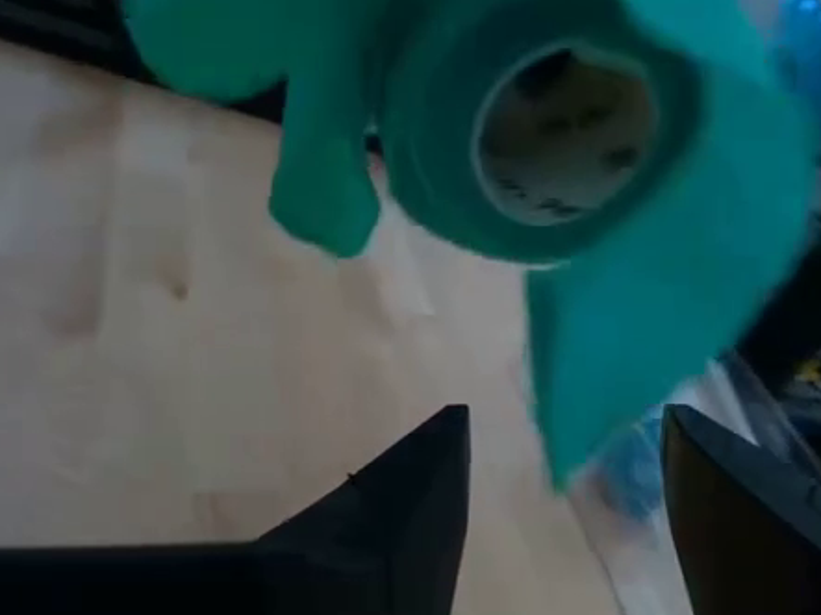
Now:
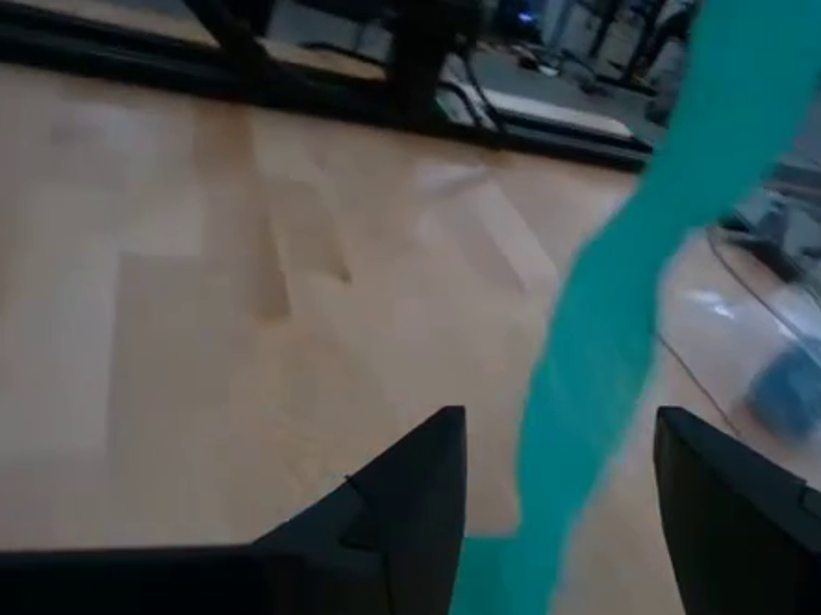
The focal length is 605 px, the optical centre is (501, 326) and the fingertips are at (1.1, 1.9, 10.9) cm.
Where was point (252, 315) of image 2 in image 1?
[47, 327]
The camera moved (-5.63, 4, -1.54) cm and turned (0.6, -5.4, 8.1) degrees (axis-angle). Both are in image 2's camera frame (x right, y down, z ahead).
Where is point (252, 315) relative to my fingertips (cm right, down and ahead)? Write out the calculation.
Same point in image 1: (47, 327)
Lens distortion: small
Without the rotation = (47, 327) rotated by (-0.6, 5.4, -8.1) degrees = (135, 389)
Shift in x = 135 - 252 = -117 px
Pixels from centre = 135 - 501 = -366 px
Depth = (focal length · move right - pixels from centre · move ahead) / shift = (605 · (-5.63) - (-366) · (-1.54)) / (-117) = (-3406.15 - 563.64) / (-117) = -3969.79 / (-117) = 33.9 cm
Right of the camera = (x - centre x) · depth / focal length = (252 - 501) · 33.9 / 605 = -14.0 cm
Down from the camera = (y - centre y) · depth / focal length = (315 - 326) · 33.9 / 605 = -0.6 cm
Offset = (right, down, depth) - fingertips = (-14.0, -0.6, 33.9) - (1.1, 1.9, 10.9) = (-15.1, -2.5, 23.0) cm
If I closed now, would that point be between the fingertips? no
